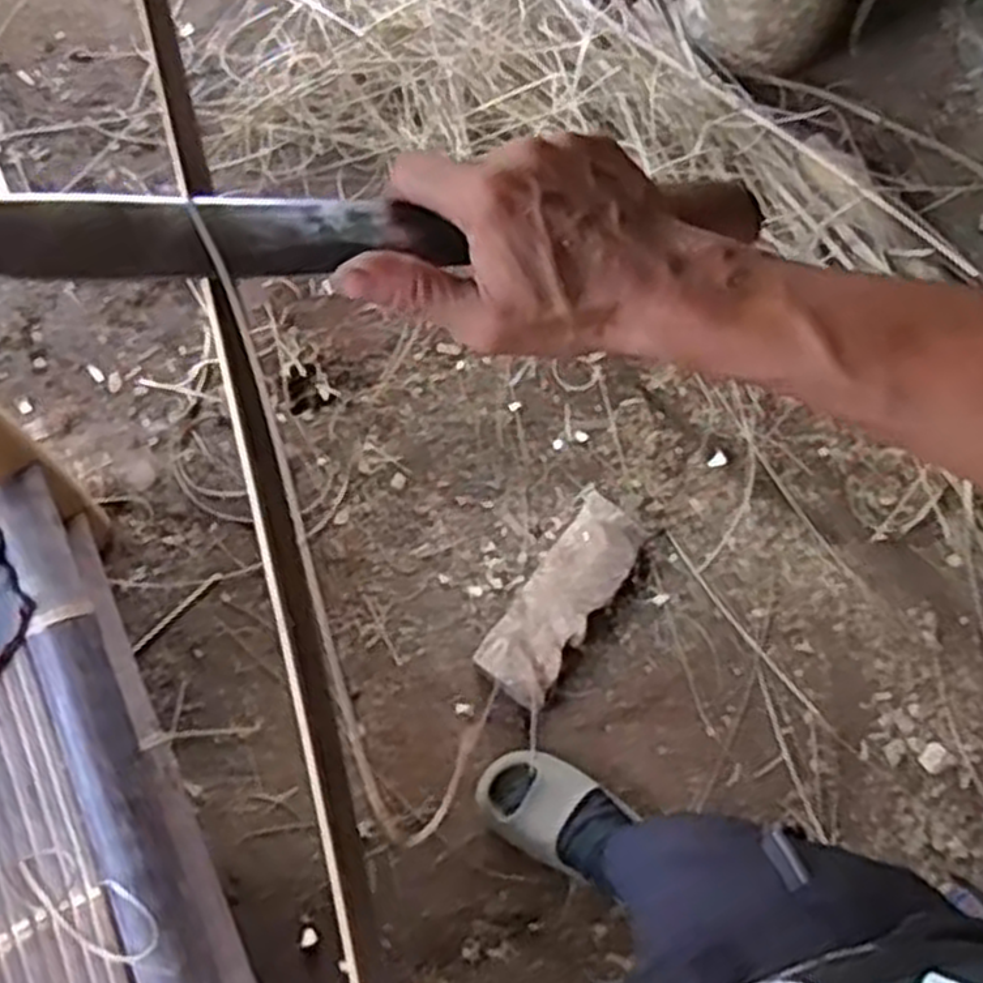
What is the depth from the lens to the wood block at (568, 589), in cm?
138.4
